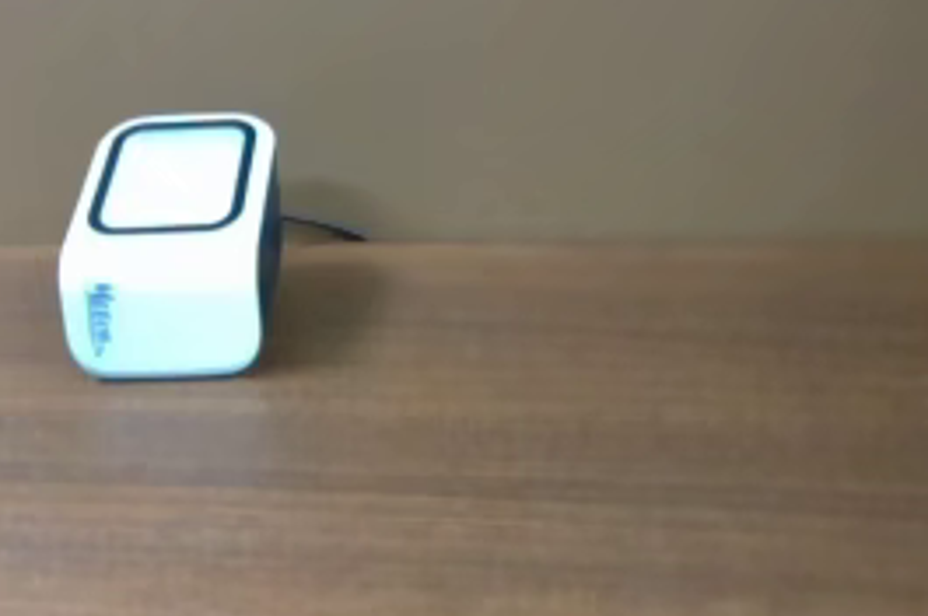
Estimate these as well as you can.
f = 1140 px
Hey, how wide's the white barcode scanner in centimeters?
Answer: 9.6 centimetres
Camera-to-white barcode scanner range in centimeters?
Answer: 50.2 centimetres
